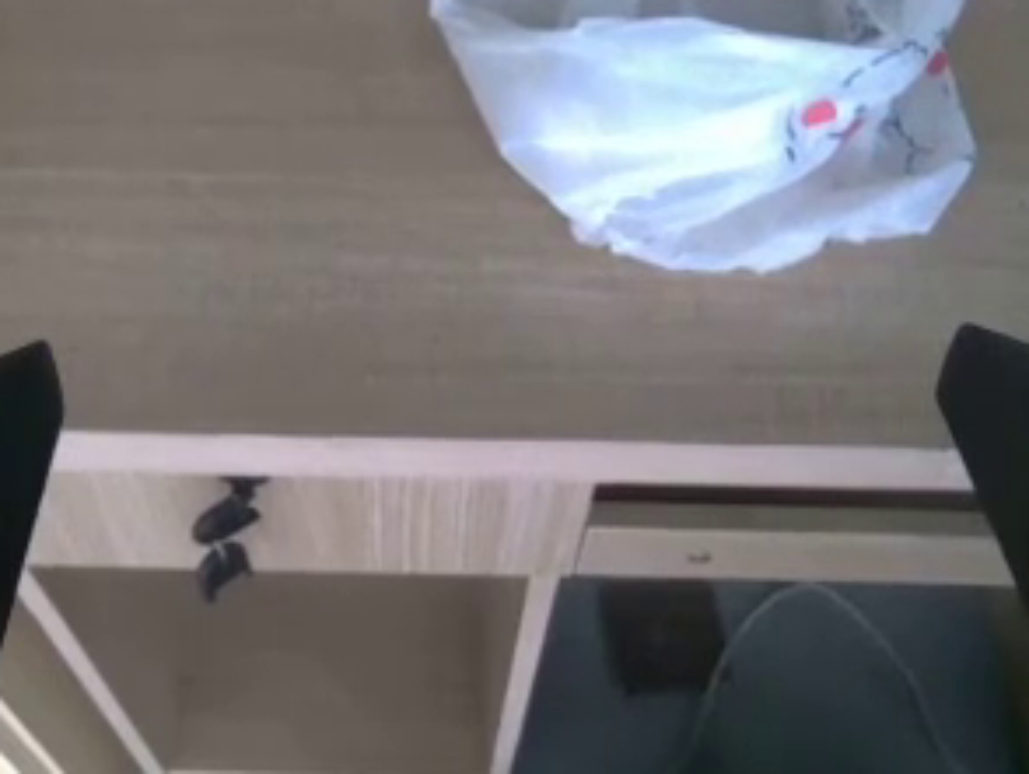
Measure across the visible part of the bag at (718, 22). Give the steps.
Physical span ≈ 20.9 cm
Opposite edges: (439, 22), (953, 22)
Apparent span = 953 - 439 = 514 px
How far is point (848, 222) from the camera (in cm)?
44.1
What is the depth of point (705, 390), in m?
0.438
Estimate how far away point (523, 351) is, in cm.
44.6
